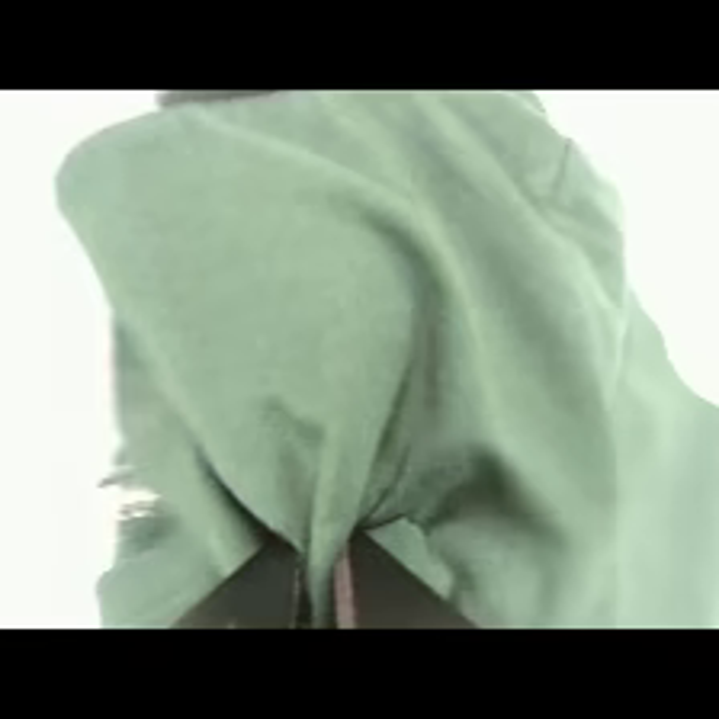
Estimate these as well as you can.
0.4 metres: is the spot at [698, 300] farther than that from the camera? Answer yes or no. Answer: no
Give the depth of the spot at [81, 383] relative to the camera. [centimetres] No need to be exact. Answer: 33 centimetres
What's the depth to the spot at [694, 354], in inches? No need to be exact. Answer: 11 inches
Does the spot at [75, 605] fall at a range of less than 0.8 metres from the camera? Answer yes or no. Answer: yes
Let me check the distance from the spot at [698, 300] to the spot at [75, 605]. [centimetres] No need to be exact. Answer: 30 centimetres
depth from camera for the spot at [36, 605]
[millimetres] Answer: 361 millimetres
